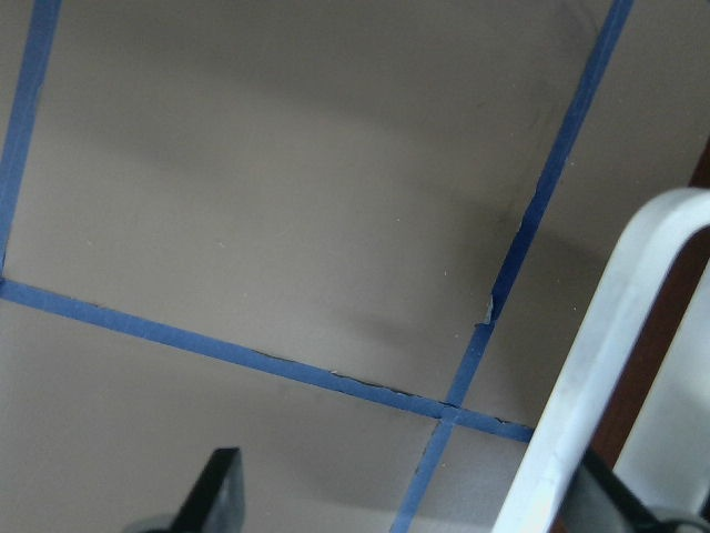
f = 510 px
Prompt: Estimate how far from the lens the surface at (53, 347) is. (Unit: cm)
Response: 25 cm

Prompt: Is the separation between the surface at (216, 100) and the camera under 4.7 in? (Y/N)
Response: N

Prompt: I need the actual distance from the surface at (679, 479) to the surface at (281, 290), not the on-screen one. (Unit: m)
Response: 0.19 m

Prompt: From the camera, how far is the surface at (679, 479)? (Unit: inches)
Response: 8 in

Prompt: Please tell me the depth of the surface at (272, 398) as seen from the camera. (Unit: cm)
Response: 27 cm

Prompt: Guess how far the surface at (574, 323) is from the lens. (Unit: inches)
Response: 11 in

